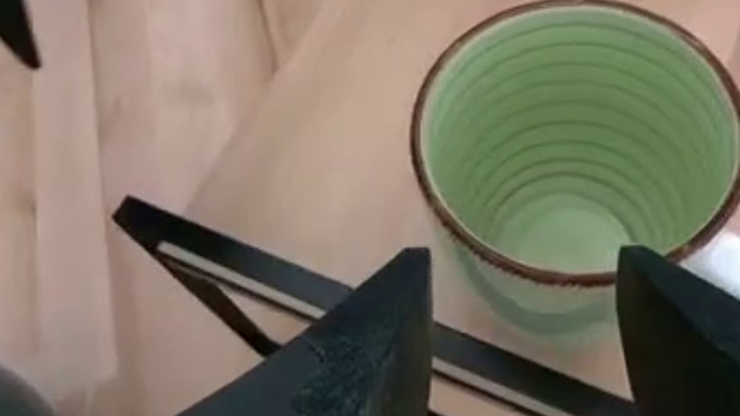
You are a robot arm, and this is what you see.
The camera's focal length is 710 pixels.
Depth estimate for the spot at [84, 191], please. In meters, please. About 0.523 m from the camera.
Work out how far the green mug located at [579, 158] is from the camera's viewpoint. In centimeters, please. Estimated at 24.2 cm.
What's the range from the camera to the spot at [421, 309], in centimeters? Somewhere near 8.8 cm.
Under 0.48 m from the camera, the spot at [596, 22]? Yes.
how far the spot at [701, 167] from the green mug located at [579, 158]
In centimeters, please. They're about 5.9 cm apart.
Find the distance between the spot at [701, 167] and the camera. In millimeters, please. The depth is 186 mm.
